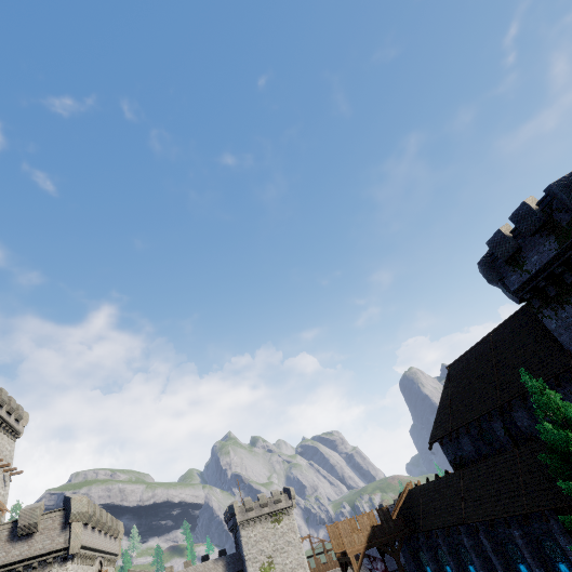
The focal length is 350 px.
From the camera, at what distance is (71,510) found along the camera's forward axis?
2579cm

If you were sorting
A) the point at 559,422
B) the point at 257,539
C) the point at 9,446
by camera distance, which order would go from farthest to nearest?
the point at 257,539 > the point at 9,446 > the point at 559,422

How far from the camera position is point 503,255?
930 inches

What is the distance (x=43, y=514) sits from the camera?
84.3ft

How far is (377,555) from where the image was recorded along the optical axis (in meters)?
28.7

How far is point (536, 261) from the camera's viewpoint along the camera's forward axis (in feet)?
72.5

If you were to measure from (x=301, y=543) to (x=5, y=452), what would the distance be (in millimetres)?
45804

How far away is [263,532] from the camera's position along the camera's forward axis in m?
54.9

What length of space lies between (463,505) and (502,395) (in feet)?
28.8

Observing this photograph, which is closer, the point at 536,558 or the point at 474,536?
the point at 536,558

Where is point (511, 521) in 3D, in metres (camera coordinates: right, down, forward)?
(13.95, 14.76, 21.56)

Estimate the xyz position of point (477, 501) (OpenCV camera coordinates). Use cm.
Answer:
(1342, 1534, 2446)

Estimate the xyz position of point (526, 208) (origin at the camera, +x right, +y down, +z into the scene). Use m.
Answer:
(14.27, -4.52, 21.99)

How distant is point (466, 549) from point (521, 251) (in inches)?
859

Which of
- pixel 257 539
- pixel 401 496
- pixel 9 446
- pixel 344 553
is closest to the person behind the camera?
pixel 344 553

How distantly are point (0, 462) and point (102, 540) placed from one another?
15652 millimetres

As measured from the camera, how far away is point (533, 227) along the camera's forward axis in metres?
21.8

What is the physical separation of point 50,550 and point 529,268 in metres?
39.4

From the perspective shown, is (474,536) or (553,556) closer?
(553,556)

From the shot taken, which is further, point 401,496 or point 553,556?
point 401,496

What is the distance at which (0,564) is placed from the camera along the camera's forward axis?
23.2 metres

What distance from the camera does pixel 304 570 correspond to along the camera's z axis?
52.9 meters

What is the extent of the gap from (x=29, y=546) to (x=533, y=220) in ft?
137
